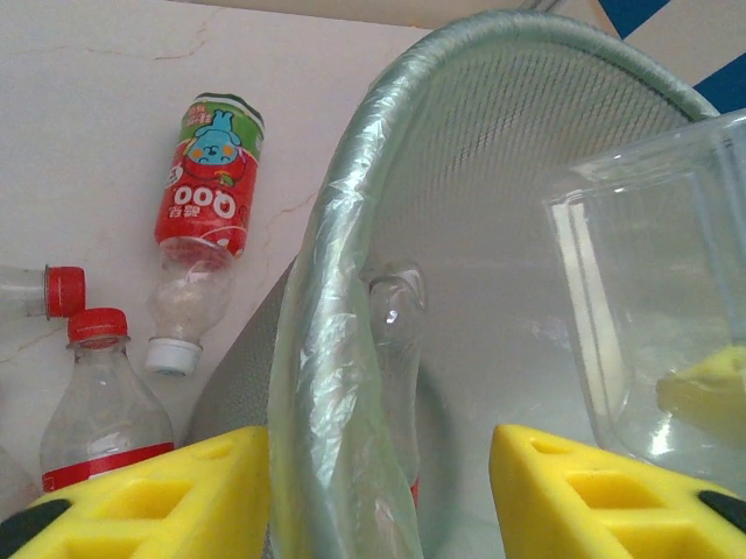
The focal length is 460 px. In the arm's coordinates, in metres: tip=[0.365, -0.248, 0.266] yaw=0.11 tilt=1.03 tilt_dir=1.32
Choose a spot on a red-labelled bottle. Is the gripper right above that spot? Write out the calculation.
Red-labelled bottle: pixel (205, 206)
Spot straight below the gripper: (180, 493)
Offset right in the picture: about -0.025 m (measured parallel to the ground, though from here the point appears right of the landing spot)
Offset up in the picture: about 0.169 m
Picture right, in the arm's axes = (cos(yaw), sin(yaw)) = (cos(0.11), sin(0.11)) = (0.994, 0.110)
Picture up, in the arm's axes = (-sin(yaw), cos(yaw)) = (-0.110, 0.994)
Move = offset right * picture right + offset up * picture up = -0.025 * (0.994, 0.110) + 0.169 * (-0.110, 0.994) = (-0.043, 0.165) m
New position = tip + move = (0.365, -0.248) + (-0.043, 0.165) = (0.322, -0.083) m
Length of the move = sqrt((-0.043)^2 + 0.165^2) = 0.171 m
Lined up (within 0.02 m)? 0.171 >= 0.02, so no
